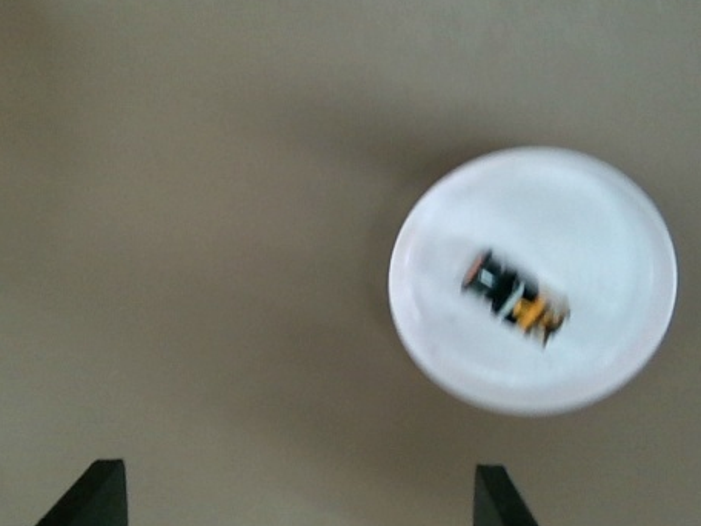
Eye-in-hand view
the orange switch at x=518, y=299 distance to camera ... 388 mm
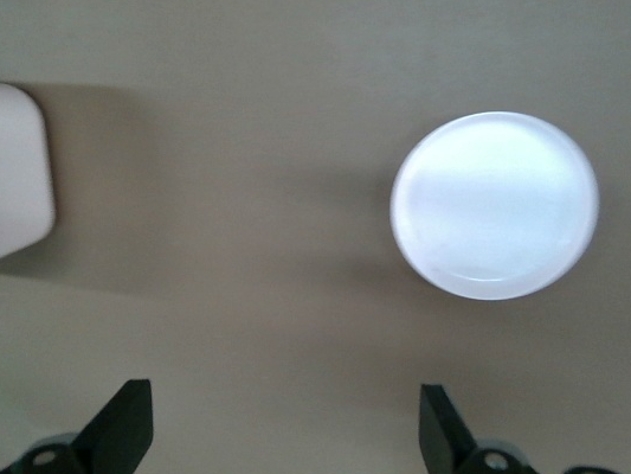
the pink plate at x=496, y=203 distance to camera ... 445 mm
